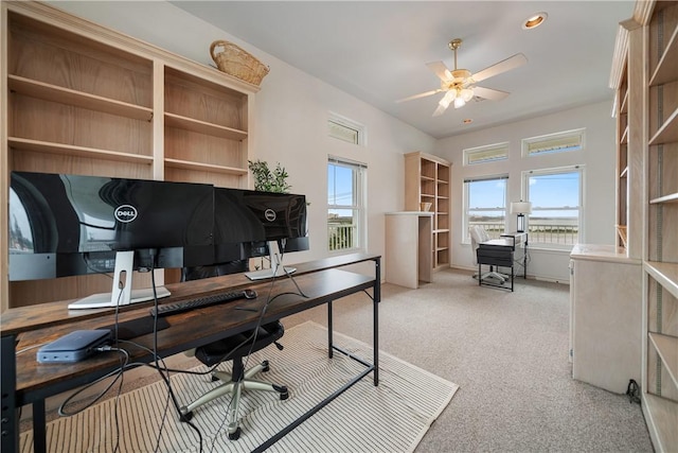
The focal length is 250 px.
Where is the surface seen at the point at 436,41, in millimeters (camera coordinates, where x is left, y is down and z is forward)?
(-1038, -1952, 2631)

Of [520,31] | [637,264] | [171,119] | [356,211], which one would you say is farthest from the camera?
[356,211]

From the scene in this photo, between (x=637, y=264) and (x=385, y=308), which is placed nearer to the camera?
(x=637, y=264)

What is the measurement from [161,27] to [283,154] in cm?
151

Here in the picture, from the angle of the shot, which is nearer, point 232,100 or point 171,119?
point 171,119

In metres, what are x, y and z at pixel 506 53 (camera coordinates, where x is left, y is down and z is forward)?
(-1.90, -1.95, 2.81)

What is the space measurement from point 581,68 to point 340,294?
4.14m

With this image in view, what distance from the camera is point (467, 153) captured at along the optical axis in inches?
221

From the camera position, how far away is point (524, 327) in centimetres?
268

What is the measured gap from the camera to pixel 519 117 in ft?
15.3

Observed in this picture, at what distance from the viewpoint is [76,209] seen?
0.86 meters

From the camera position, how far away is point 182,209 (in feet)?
3.46

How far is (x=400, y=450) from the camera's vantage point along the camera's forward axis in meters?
1.28

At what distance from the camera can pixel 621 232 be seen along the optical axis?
217 cm

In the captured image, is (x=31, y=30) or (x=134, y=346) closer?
(x=134, y=346)

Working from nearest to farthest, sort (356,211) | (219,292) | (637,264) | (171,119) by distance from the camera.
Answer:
1. (219,292)
2. (637,264)
3. (171,119)
4. (356,211)

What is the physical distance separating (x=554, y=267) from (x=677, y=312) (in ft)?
12.4

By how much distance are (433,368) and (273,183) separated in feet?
7.22

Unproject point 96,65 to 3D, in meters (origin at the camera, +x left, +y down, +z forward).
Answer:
(1.82, -1.21, 1.87)

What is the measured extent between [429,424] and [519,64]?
2840 millimetres

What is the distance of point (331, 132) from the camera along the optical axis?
12.2ft

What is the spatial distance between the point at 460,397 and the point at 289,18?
134 inches

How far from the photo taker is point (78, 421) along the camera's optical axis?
144cm
